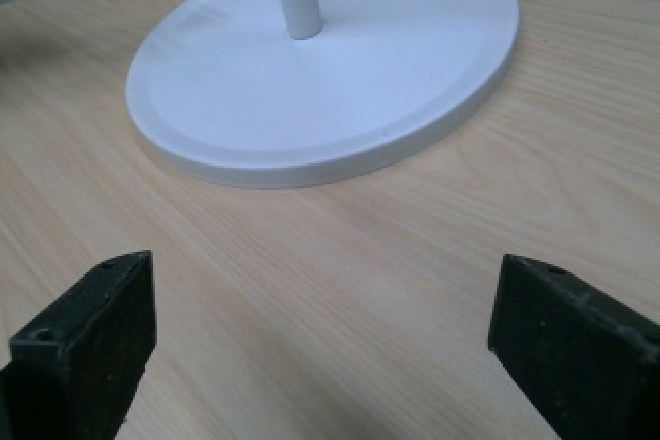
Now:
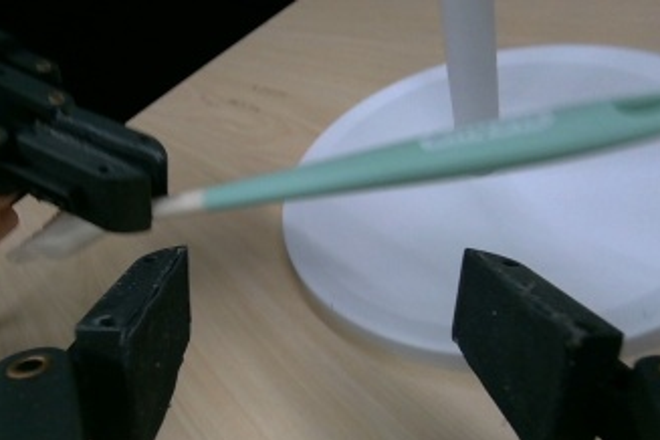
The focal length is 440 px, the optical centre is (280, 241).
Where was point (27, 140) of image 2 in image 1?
out of view
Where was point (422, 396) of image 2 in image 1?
[217, 207]
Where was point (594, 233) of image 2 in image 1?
[372, 79]
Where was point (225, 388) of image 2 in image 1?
[55, 214]
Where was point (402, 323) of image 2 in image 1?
[208, 150]
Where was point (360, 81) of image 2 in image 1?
out of view
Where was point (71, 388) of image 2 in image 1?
on the gripper
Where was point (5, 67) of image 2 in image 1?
moved
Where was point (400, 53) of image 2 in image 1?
out of view
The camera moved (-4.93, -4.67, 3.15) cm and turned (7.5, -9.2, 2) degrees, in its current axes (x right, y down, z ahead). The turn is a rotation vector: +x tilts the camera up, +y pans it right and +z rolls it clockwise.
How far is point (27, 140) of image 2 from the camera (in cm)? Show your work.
Same point in image 1: out of view, so can't triangulate
Estimated depth: about 12.5 cm
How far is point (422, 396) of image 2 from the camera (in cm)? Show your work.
Same point in image 1: (217, 207)
Lens distortion: small
Without the rotation = (217, 207) rotated by (-7.5, 9.2, -2) degrees = (288, 266)
Disparity in x = 288 - 422 = -134 px
Pixels from centre = 288 - 280 = 8 px
Depth = (focal length * move right - pixels from centre * move ahead) / disparity = (440 * (-4.93) - 8 * 3.15) / (-134) = (-2169.2 - 25.2) / (-134) = -2194.4 / (-134) = 16.4 cm
